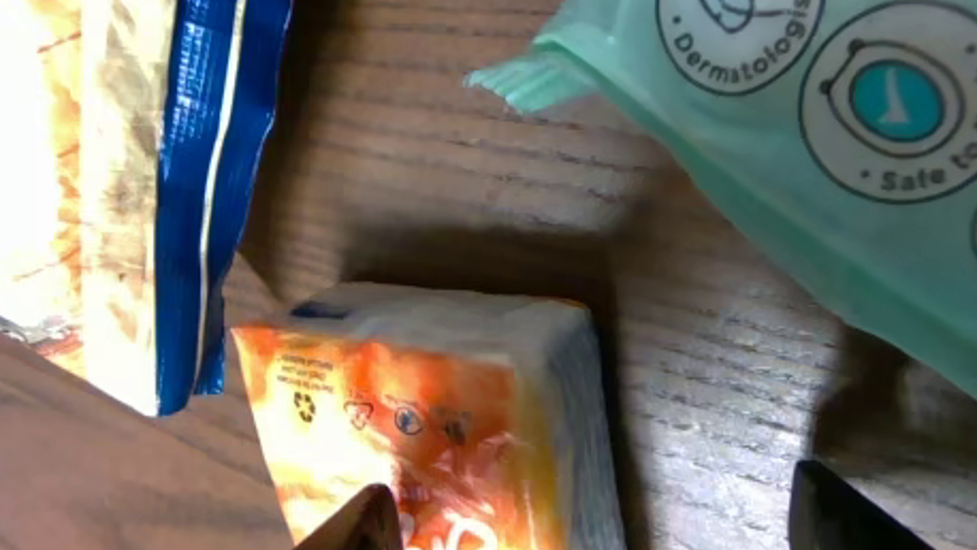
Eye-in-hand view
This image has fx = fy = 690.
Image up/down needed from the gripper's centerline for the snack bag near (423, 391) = Up.
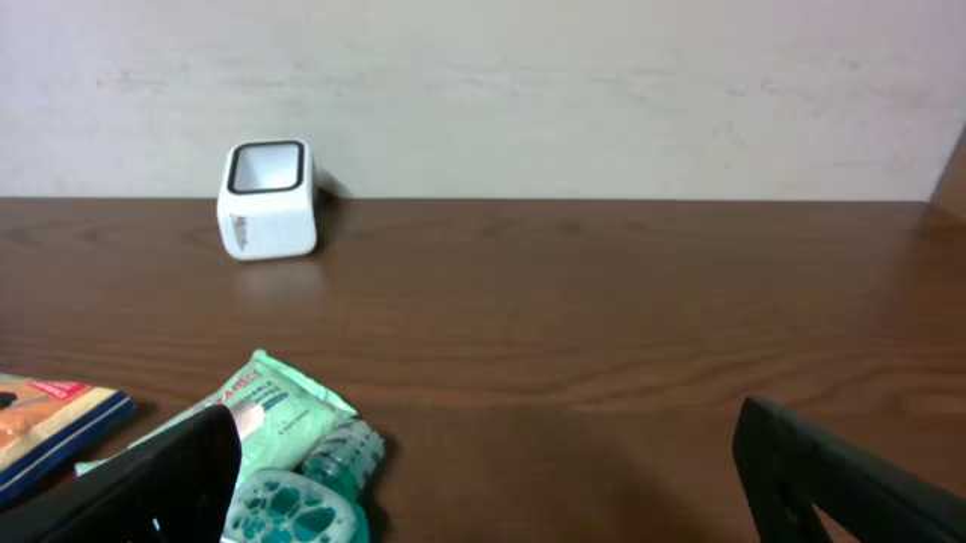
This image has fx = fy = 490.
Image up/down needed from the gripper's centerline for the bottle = Down.
